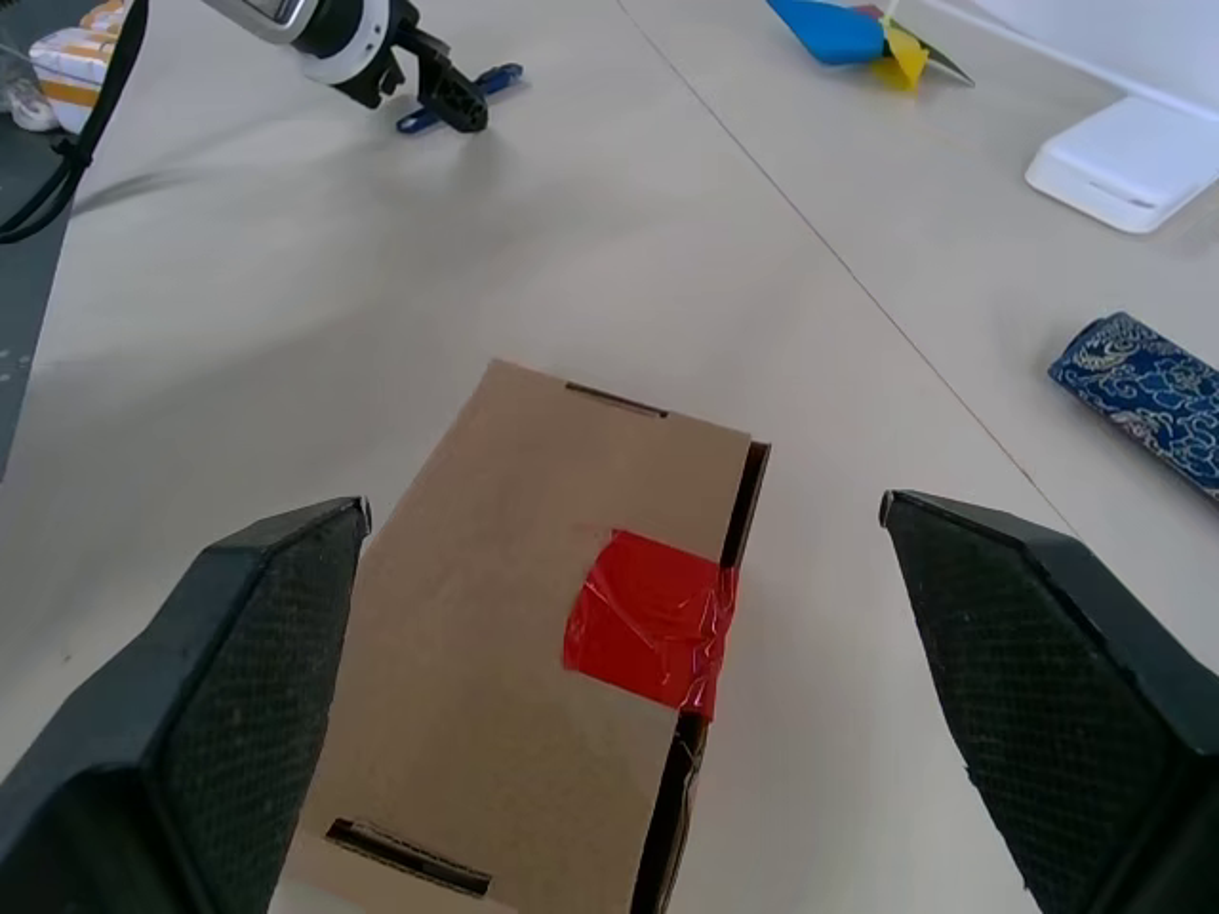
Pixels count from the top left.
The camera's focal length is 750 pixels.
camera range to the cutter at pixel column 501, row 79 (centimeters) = 51
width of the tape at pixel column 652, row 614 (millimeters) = 37
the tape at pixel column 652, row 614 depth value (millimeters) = 187
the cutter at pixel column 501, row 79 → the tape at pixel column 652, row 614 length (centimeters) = 45
